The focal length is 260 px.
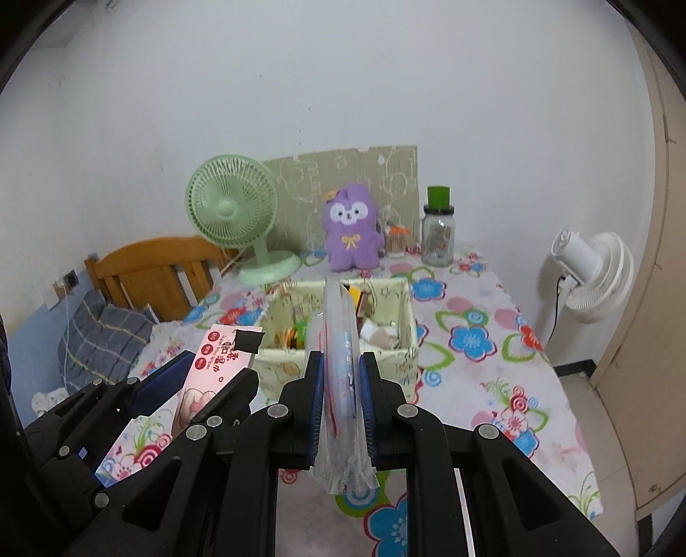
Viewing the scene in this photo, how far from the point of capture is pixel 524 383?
286 millimetres

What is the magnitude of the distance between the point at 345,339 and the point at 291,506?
219 mm

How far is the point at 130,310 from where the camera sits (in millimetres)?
855

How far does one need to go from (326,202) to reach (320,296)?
13.73 inches

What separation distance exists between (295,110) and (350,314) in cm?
65.6

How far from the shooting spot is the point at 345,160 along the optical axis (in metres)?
0.625

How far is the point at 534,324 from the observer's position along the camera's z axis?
0.811 metres

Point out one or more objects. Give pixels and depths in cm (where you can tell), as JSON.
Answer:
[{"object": "clear plastic bag", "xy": [340, 385]}, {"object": "storage basket", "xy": [398, 360], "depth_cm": 25.4}]

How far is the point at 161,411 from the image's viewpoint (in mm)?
313

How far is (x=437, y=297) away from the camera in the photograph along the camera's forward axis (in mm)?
492

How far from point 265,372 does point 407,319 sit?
177mm

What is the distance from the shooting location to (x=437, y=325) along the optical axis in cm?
42.1

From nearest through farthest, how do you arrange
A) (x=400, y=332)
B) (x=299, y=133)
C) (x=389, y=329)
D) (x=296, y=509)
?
(x=296, y=509) < (x=400, y=332) < (x=389, y=329) < (x=299, y=133)

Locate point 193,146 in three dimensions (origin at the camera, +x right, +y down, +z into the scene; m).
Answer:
(-0.444, -0.445, 0.617)

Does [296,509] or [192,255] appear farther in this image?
[192,255]

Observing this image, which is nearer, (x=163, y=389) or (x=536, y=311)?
(x=163, y=389)

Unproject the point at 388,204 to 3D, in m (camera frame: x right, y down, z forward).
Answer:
(0.127, -0.240, 0.674)

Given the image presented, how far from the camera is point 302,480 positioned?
231mm
